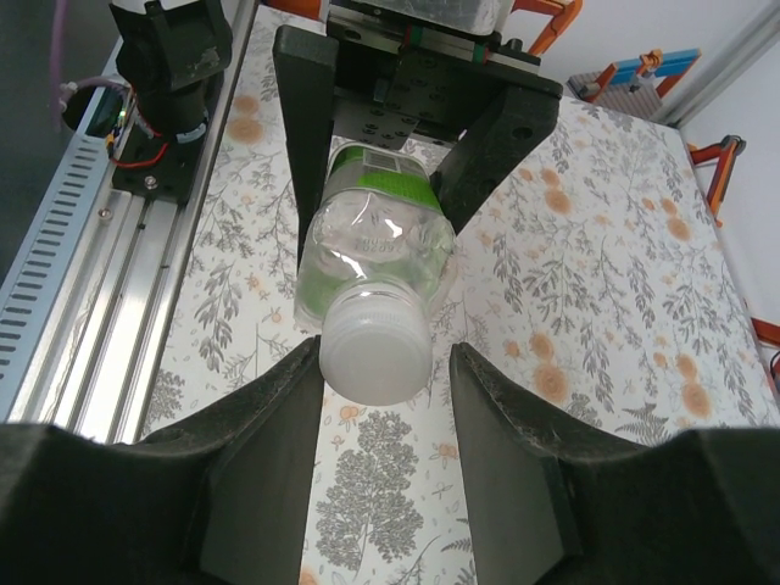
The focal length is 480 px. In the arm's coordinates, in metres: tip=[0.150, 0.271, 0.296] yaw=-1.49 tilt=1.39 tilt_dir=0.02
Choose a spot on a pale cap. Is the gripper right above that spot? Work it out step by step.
Pale cap: at (375, 354)
Spot straight below the gripper: (386, 352)
Offset right in the image: about -0.008 m
Offset up in the image: about -0.006 m
Image right, in the arm's axes = (cos(yaw), sin(yaw)) = (cos(-1.49), sin(-1.49)) = (0.081, -0.997)
Image up, in the arm's axes = (-sin(yaw), cos(yaw)) = (0.997, 0.081)
Move = offset right * image right + offset up * image up = -0.008 * (0.081, -0.997) + (-0.006) * (0.997, 0.081) = (-0.007, 0.007) m
New position = tip + move = (0.150, 0.271) + (-0.007, 0.007) = (0.143, 0.278) m
Distance to move = sqrt((-0.007)^2 + 0.007^2) = 0.010 m
Lined up (within 0.02 m)? 0.010 < 0.02, so yes
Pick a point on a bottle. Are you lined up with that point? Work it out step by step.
Bottle: at (372, 238)
Spot straight below the gripper: (386, 352)
Offset right in the image: about -0.008 m
Offset up in the image: about 0.038 m
Image right, in the arm's axes = (cos(yaw), sin(yaw)) = (cos(-1.49), sin(-1.49)) = (0.081, -0.997)
Image up, in the arm's axes = (-sin(yaw), cos(yaw)) = (0.997, 0.081)
Move = offset right * image right + offset up * image up = -0.008 * (0.081, -0.997) + 0.038 * (0.997, 0.081) = (0.037, 0.011) m
New position = tip + move = (0.150, 0.271) + (0.037, 0.011) = (0.187, 0.282) m
Distance to move = sqrt(0.037^2 + 0.011^2) = 0.039 m
Lined up (within 0.02 m)? 0.039 >= 0.02, so no
